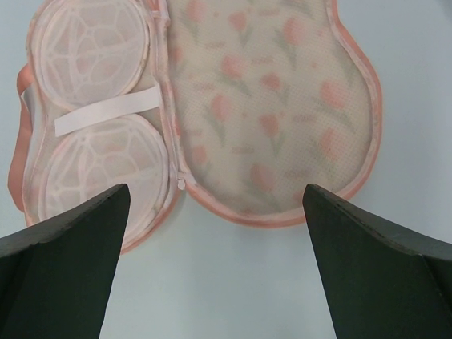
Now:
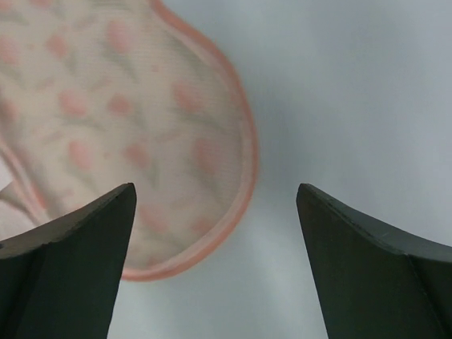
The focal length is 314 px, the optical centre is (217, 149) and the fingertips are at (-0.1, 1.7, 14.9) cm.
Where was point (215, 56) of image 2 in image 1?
[369, 71]
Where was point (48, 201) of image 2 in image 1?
[181, 133]
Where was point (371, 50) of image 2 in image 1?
out of view
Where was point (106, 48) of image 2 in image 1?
[278, 36]
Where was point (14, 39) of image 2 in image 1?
[204, 5]
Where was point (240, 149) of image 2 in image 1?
[368, 147]
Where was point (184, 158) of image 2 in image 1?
[312, 139]
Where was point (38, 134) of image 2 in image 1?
[193, 80]
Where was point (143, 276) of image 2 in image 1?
[236, 219]
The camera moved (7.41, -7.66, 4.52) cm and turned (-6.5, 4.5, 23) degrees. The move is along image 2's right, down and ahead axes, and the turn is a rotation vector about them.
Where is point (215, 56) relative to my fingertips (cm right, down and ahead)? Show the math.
In image 1: (369, 71)
Lens distortion: small
Without the rotation = (369, 71) rotated by (6.5, -4.5, -23) degrees = (297, -14)
Disparity in x = 297 - 215 = 82 px
Pixels from centre = 297 - 217 = 80 px
Depth = (focal length · move right - pixels from centre · move ahead) / disparity = (314 · 7.41 - 80 · 4.52) / 82 = (2326.74 - 361.6) / 82 = 1965.14 / 82 = 24.0 cm
Right of the camera = (x - centre x) · depth / focal length = (215 - 217) · 24.0 / 314 = -0.2 cm
Down from the camera = (y - centre y) · depth / focal length = (56 - 149) · 24.0 / 314 = -7.1 cm
Offset = (right, down, depth) - fingertips = (-0.2, -7.1, 24.0) - (-0.1, 1.7, 14.9) = (-0.1, -8.8, 9.1) cm
Is that point where the fingertips would close? no
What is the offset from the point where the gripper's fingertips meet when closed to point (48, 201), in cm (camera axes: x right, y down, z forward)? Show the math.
In image 1: (181, 133)
Lens distortion: small
Without the rotation = (181, 133) rotated by (6.5, -4.5, -23) degrees = (145, 118)
Disparity in x = 145 - 48 = 97 px
Pixels from centre = 145 - 217 = -72 px
Depth = (focal length · move right - pixels from centre · move ahead) / disparity = (314 · 7.41 - (-72) · 4.52) / 97 = (2326.74 - (-325.44)) / 97 = 2652.18 / 97 = 27.3 cm
Right of the camera ≈ -14.9 cm
Down from the camera ≈ 4.6 cm
Offset = (right, down, depth) - fingertips = (-14.9, 4.6, 27.3) - (-0.1, 1.7, 14.9) = (-14.8, 2.9, 12.4) cm
Is that point where the fingertips would close? no
